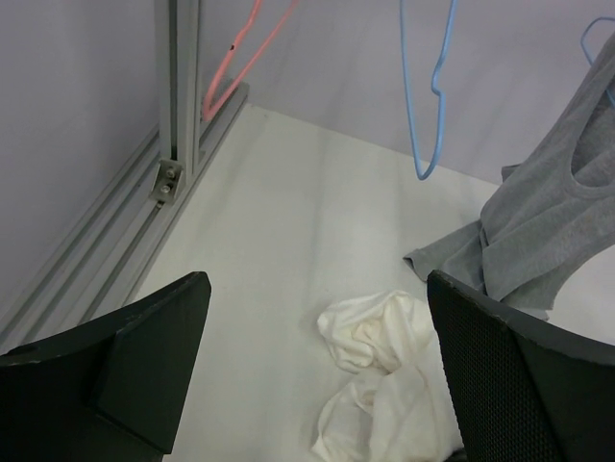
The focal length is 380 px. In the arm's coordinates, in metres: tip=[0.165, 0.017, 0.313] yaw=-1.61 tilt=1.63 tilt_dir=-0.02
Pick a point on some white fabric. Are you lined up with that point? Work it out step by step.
White fabric: at (394, 414)
Going straight down, the gripper lands at: (231, 459)
Error right in the image ≈ 0.151 m
Error up in the image ≈ 0.038 m
Image right, in the arm's axes = (cos(yaw), sin(yaw)) = (cos(-1.61), sin(-1.61)) = (-0.039, -0.999)
Image up, in the arm's axes = (-sin(yaw), cos(yaw)) = (0.999, -0.039)
Move = error right · image right + error up · image up = 0.151 · (-0.039, -0.999) + 0.038 · (0.999, -0.039) = (0.032, -0.152) m
New position = tip + move = (0.165, 0.017) + (0.032, -0.152) = (0.197, -0.135) m
Length of the move = √(0.032² + (-0.152)²) = 0.155 m
Lined up (within 0.02 m)? 0.155 ≥ 0.02, so no
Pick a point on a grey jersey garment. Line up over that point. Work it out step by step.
Grey jersey garment: at (548, 220)
Going straight down, the gripper lands at: (231, 459)
Error right in the image ≈ 0.335 m
Error up in the image ≈ 0.244 m
Image right, in the arm's axes = (cos(yaw), sin(yaw)) = (cos(-1.61), sin(-1.61)) = (-0.039, -0.999)
Image up, in the arm's axes = (-sin(yaw), cos(yaw)) = (0.999, -0.039)
Move = error right · image right + error up · image up = 0.335 · (-0.039, -0.999) + 0.244 · (0.999, -0.039) = (0.231, -0.344) m
New position = tip + move = (0.165, 0.017) + (0.231, -0.344) = (0.396, -0.327) m
Length of the move = √(0.231² + (-0.344)²) = 0.414 m
Lined up before the move (within 0.02 m)? 0.414 ≥ 0.02, so no
